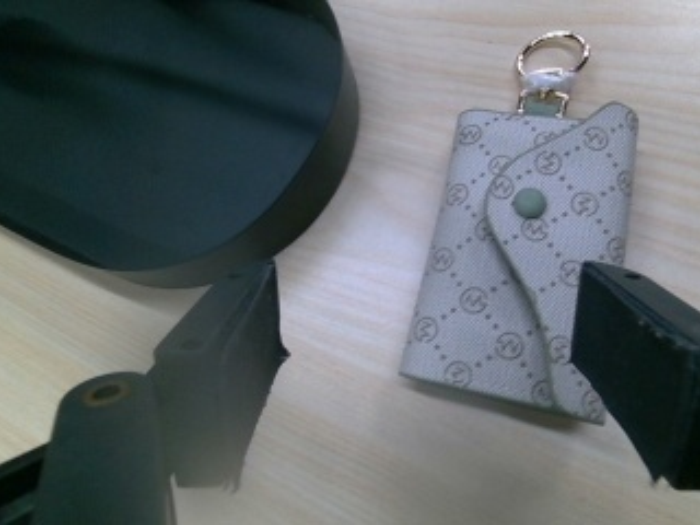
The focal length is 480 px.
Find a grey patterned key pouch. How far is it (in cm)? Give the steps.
Location: (534, 208)
Edge pixels: (445, 195), (624, 237)
Span in pixels = √((624 - 445)² + (237 - 195)²) = 184 px
Real span ≈ 6.0 cm
Depth = focal length × real span / span in pixels = 480 × 6.0 / 184 = 15.7 cm
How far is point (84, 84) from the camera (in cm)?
24.0
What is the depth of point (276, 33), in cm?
22.4
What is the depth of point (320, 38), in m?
0.218
